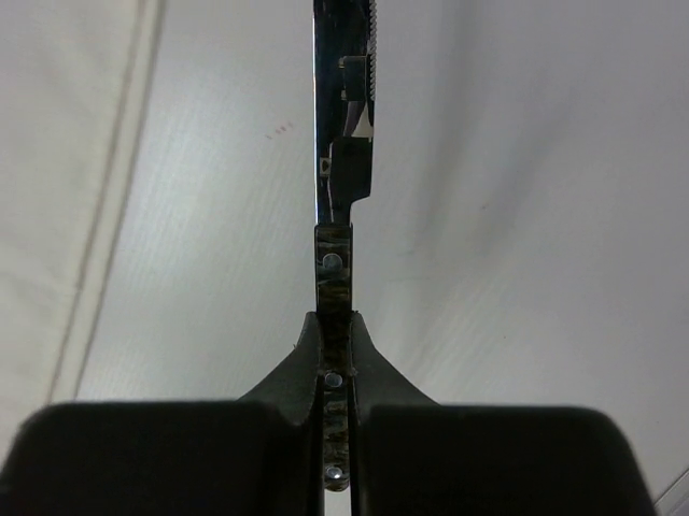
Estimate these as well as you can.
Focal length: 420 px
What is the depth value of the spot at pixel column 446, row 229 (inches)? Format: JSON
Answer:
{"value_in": 8.3}
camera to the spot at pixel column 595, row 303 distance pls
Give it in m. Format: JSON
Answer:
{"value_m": 0.216}
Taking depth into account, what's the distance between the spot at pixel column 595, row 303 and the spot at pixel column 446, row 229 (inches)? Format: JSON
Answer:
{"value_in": 3.5}
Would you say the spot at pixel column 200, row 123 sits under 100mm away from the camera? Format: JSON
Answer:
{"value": false}
